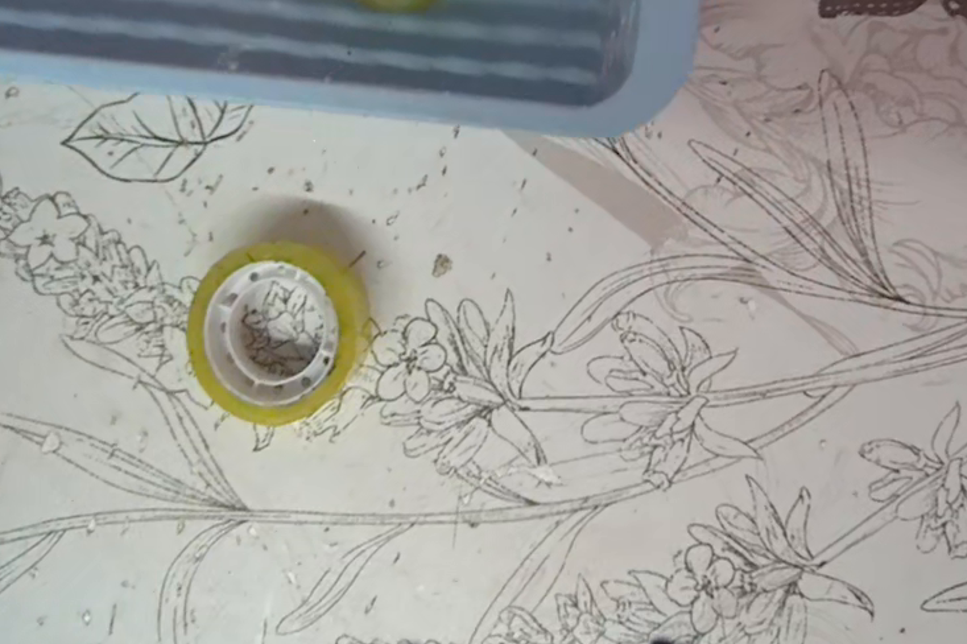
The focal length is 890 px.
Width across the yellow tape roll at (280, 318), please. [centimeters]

4.8 cm

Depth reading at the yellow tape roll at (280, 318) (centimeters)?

25.3 cm

